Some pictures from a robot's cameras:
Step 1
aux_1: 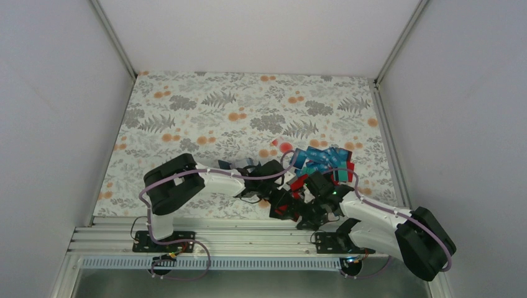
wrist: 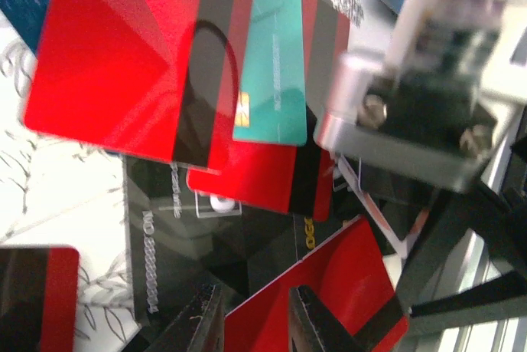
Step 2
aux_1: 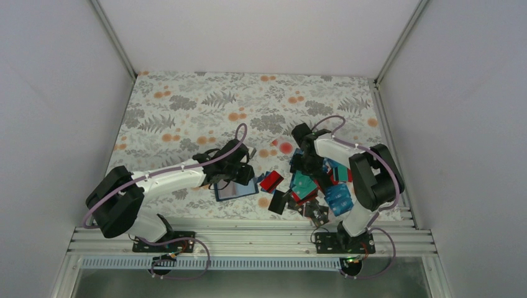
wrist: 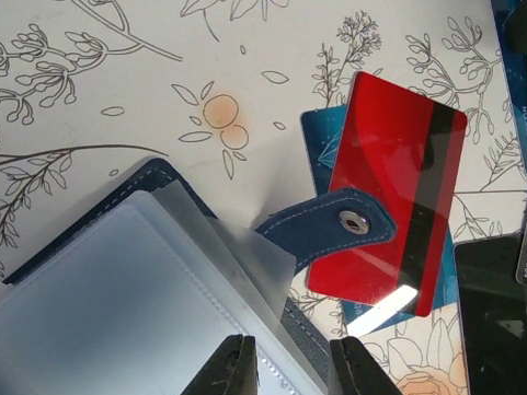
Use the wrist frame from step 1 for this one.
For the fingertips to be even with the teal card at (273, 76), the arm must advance 47 mm.
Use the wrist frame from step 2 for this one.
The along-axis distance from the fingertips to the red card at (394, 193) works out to 95 mm.
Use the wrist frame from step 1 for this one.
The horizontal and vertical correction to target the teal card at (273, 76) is 5 mm right and 56 mm up.
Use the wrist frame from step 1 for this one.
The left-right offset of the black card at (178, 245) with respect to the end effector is 23 mm left.
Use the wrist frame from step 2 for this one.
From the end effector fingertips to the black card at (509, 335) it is 142 mm.
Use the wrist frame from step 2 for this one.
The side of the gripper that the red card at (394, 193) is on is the right.
